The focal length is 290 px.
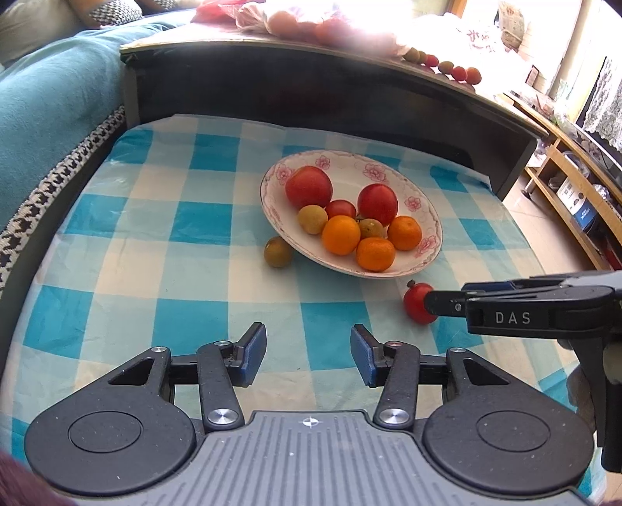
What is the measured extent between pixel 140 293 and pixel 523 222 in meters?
1.294

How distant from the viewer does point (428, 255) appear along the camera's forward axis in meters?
0.251

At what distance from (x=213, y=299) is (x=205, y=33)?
341 millimetres

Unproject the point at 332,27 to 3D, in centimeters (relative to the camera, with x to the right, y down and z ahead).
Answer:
(2.3, -26.0, 24.1)

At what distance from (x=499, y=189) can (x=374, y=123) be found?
31.3 centimetres

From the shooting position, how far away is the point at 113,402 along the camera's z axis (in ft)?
0.186

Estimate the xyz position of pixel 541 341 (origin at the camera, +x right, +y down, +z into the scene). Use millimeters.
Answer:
(256, 86, 238)

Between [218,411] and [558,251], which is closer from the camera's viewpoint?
[218,411]

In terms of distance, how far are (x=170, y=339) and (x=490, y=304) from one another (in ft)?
0.667

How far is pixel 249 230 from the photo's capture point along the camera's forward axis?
26.5 centimetres

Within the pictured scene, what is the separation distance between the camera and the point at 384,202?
0.268m

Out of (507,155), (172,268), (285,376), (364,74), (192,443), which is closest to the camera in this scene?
(192,443)

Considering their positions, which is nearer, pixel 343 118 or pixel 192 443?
pixel 192 443

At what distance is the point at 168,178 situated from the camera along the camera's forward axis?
0.924 ft

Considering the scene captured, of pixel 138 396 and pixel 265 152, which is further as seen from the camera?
pixel 265 152

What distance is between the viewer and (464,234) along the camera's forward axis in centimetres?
32.6

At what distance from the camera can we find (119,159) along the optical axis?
272mm

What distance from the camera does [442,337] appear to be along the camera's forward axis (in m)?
0.232

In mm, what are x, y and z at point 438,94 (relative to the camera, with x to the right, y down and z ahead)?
(167, -223, 307)

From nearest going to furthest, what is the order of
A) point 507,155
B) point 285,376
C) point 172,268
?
1. point 285,376
2. point 172,268
3. point 507,155

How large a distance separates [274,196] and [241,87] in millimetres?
149

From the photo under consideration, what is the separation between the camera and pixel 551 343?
23.8cm

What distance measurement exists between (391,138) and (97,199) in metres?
0.374
